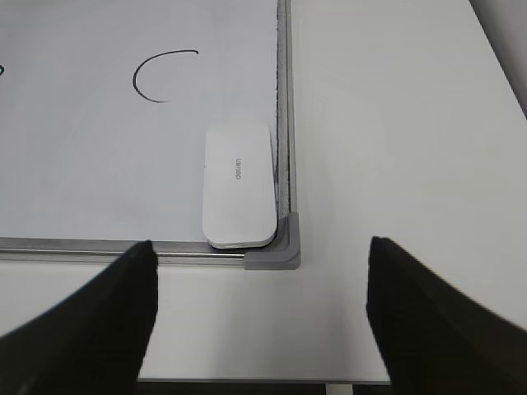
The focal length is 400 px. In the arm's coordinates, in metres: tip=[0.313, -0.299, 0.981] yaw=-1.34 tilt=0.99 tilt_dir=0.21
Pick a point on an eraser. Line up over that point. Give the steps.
Eraser: pixel (239, 182)
Going straight down, the gripper lands at: (249, 367)
Error right in the picture ~ -0.010 m
Error up in the picture ~ 0.151 m
Picture right, in the arm's axes = (cos(yaw), sin(yaw)) = (cos(-1.34), sin(-1.34)) = (0.229, -0.973)
Picture up, in the arm's axes = (-sin(yaw), cos(yaw)) = (0.973, 0.229)
Move = error right * picture right + error up * picture up = -0.010 * (0.229, -0.973) + 0.151 * (0.973, 0.229) = (0.145, 0.044) m
Goal = tip + move = (0.313, -0.299) + (0.145, 0.044) = (0.458, -0.255) m
Length of the move = sqrt(0.145**2 + 0.044**2) = 0.152 m
Lined up already (within 0.02 m)? 0.152 >= 0.02, so no
